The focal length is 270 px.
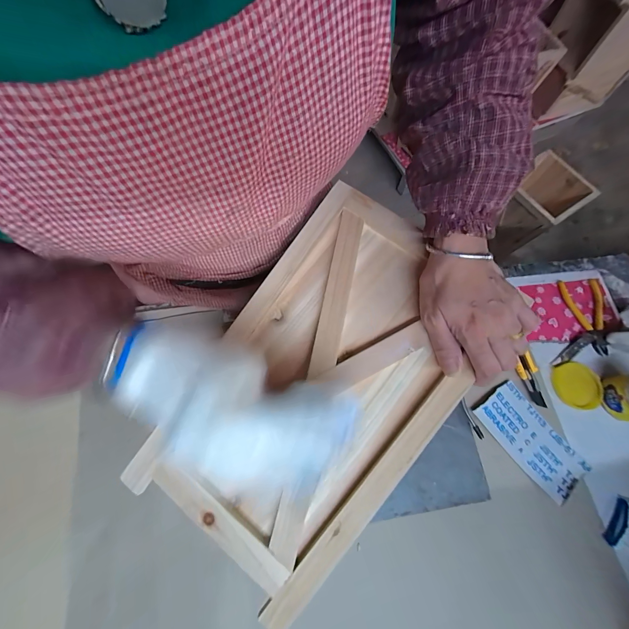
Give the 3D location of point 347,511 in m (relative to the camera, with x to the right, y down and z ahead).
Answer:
(0.029, 0.174, 0.241)

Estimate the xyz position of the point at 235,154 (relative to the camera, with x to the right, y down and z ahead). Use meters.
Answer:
(-0.046, -0.093, 0.160)

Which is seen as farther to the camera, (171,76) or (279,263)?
(279,263)

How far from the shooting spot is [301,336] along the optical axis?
283 mm

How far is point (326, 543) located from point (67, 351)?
0.815 feet

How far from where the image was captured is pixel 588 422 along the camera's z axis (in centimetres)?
47.2

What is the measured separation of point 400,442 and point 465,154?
249 mm

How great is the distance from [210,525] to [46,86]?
31.3 centimetres

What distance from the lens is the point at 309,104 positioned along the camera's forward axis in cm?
16.2

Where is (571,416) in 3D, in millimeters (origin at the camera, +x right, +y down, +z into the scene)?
(449, 178, 477)

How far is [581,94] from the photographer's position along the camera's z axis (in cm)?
141.0

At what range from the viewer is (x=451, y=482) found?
436 mm

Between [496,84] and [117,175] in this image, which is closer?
[117,175]

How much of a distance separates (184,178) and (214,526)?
284mm

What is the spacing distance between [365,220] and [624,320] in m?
0.585

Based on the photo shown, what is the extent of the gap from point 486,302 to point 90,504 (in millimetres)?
608

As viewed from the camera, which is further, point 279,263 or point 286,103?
point 279,263

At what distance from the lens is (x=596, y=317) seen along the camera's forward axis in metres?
0.539

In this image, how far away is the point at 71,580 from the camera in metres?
0.388

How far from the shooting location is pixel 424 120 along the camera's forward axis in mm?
236

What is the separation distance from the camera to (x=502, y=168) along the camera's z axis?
21.0cm

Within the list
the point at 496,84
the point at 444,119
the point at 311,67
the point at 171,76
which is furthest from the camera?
the point at 444,119

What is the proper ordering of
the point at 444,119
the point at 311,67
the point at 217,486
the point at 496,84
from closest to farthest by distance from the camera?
the point at 311,67, the point at 496,84, the point at 444,119, the point at 217,486
